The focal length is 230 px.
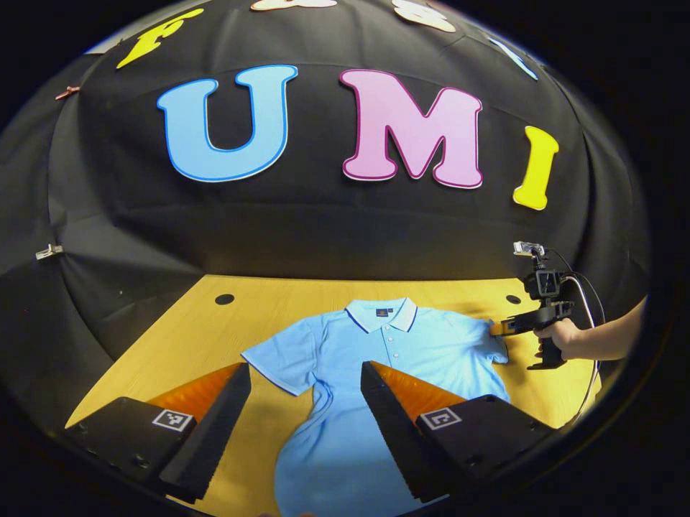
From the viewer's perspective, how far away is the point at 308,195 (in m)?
0.481

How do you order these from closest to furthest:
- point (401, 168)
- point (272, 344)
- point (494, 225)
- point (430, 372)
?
point (430, 372) → point (272, 344) → point (401, 168) → point (494, 225)

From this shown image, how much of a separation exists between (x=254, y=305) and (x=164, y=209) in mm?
371

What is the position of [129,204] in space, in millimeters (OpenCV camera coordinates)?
(-578, -179, 411)

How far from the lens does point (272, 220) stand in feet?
1.678

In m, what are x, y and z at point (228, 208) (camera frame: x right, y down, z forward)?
(-0.263, -0.134, 0.478)

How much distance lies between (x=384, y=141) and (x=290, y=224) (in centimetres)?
30.0

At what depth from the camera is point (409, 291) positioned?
0.607 meters

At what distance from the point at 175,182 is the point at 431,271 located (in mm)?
724

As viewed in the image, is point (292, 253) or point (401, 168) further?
point (292, 253)

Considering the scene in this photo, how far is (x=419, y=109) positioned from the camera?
0.378 m

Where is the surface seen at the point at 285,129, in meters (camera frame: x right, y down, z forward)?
(-0.106, -0.293, 0.385)

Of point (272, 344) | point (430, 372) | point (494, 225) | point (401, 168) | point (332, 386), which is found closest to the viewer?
point (332, 386)

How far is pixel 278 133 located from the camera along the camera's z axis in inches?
15.25

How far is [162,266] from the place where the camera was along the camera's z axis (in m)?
0.532

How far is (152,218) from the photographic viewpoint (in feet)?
1.491

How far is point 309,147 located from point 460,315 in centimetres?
54.1

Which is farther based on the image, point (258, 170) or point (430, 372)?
point (258, 170)

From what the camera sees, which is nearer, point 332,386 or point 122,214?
point 332,386

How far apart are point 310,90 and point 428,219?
1.395 ft

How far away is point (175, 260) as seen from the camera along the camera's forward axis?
0.555m

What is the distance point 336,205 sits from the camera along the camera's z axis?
50.0 centimetres

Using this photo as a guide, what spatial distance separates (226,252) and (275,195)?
233 mm
